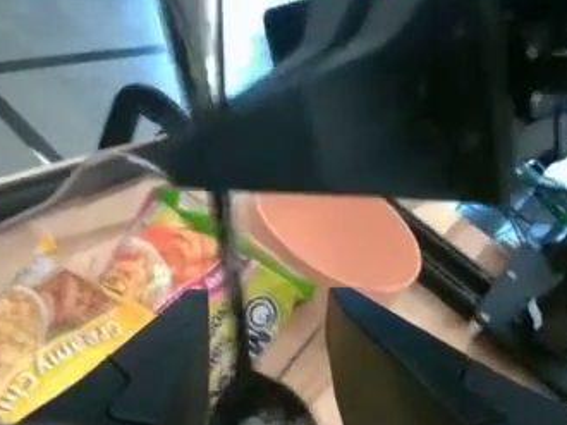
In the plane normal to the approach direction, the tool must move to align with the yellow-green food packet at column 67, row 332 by nine centimetres left and nine centimetres down.
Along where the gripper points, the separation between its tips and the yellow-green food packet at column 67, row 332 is fourteen centimetres.
